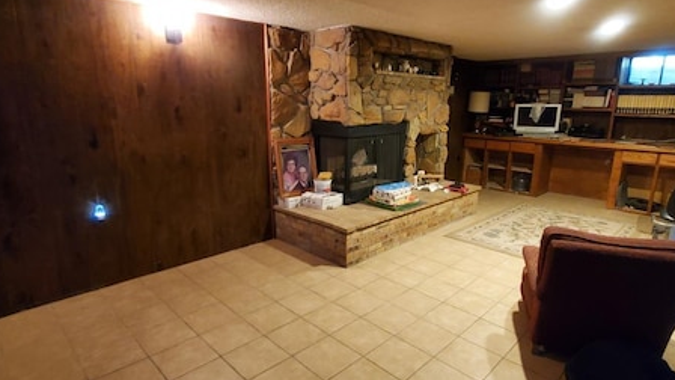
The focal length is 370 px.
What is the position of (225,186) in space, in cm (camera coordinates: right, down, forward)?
(-102, -4, 351)

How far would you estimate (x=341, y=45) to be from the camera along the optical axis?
3523mm

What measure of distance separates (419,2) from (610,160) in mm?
4252

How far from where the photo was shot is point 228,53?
3273 millimetres

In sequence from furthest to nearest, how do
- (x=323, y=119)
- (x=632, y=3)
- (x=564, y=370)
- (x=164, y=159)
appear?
(x=323, y=119) → (x=164, y=159) → (x=632, y=3) → (x=564, y=370)

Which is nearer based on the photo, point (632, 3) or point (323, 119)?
point (632, 3)

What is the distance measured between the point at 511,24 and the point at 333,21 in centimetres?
157

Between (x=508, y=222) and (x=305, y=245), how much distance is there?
8.08 ft

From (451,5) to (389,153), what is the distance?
1872mm

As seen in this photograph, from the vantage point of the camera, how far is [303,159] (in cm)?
396

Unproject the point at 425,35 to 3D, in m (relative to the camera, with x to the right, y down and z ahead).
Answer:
(0.93, -1.61, 3.84)

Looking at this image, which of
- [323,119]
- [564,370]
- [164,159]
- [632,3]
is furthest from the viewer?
[323,119]

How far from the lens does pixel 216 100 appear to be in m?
3.29

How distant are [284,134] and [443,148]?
231 centimetres

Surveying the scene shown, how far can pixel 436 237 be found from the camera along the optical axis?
3928 mm

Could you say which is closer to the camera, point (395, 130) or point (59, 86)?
point (59, 86)

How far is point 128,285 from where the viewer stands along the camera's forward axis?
3.00m

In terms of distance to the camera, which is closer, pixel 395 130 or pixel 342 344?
pixel 342 344

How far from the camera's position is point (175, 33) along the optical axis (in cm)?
294

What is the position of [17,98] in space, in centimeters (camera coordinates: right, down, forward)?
(-200, -57, 244)

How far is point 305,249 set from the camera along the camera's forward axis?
11.9 ft

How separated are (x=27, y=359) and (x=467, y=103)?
20.0 feet

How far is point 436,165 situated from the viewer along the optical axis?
5085 millimetres
